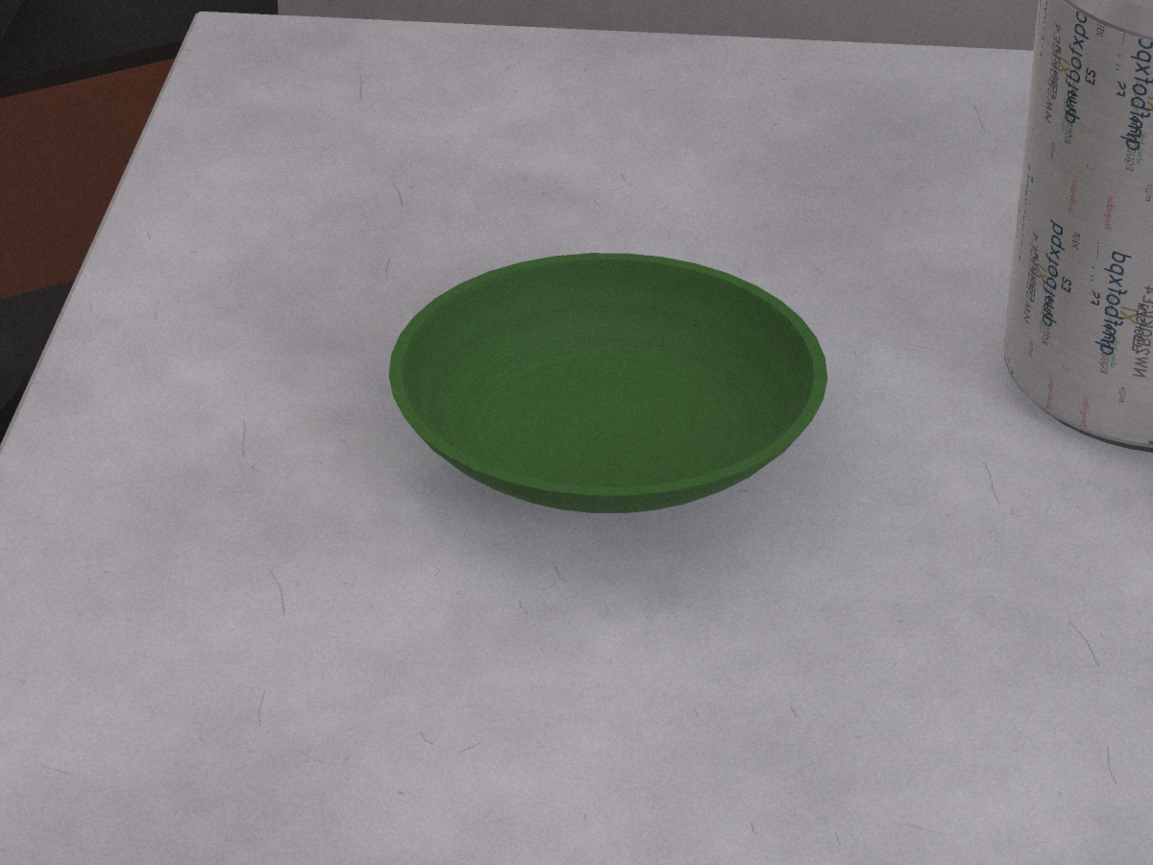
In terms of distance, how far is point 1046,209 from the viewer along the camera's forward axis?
65.3 cm

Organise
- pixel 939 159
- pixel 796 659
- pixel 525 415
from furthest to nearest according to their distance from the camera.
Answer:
pixel 939 159 → pixel 525 415 → pixel 796 659

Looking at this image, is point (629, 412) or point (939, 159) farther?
point (939, 159)

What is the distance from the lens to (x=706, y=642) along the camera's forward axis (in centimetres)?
61.3

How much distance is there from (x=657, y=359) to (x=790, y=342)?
0.115 ft

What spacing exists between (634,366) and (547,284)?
0.03 metres

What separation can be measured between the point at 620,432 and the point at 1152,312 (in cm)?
12.3

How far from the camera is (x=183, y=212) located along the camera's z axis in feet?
2.49

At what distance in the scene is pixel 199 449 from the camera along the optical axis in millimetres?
670

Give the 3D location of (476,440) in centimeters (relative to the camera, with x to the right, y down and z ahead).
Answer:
(-2.3, 0.2, 66.4)

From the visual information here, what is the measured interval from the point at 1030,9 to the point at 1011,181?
0.25m

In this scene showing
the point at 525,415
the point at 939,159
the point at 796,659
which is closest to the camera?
the point at 796,659

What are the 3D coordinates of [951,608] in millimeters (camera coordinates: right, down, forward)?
(80, 38, 622)

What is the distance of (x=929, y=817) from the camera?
0.57m

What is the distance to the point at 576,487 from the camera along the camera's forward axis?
0.62 metres

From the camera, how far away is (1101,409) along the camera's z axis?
66.4 cm

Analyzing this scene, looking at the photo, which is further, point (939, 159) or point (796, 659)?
point (939, 159)

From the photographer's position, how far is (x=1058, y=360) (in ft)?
2.19

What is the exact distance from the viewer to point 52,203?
7.856ft

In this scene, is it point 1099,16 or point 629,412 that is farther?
point 629,412

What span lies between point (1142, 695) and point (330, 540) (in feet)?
0.59

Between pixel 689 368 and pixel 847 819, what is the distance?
0.504 ft

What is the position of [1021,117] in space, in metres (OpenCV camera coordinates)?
(0.122, -0.086, 0.801)
